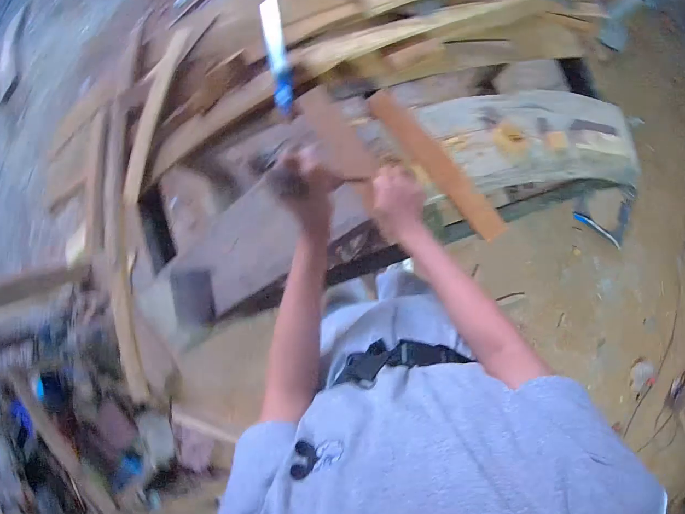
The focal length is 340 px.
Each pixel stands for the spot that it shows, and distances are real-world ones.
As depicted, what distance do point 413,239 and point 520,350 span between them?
20.4 cm

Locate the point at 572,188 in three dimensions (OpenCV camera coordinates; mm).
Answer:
(511, -165, 622)

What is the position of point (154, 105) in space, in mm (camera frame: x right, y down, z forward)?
(-398, -306, 563)

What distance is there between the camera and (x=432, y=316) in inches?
16.91

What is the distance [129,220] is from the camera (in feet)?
1.944

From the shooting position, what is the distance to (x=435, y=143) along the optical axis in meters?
0.487

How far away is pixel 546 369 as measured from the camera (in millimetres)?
299

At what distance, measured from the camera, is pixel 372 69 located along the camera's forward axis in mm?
583

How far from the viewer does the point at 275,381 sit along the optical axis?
359 mm

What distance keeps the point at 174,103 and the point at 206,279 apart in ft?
1.207

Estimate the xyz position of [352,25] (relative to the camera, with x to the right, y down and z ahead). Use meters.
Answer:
(0.000, -0.451, 0.547)

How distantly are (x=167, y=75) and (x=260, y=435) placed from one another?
67.5 centimetres

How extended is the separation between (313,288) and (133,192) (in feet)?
1.604

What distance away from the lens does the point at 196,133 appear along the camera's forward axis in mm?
590

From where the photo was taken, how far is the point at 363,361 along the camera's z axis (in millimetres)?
360

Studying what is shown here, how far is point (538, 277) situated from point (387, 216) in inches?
43.20

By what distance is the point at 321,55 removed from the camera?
559mm

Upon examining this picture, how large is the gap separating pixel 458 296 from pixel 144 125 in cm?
66.8
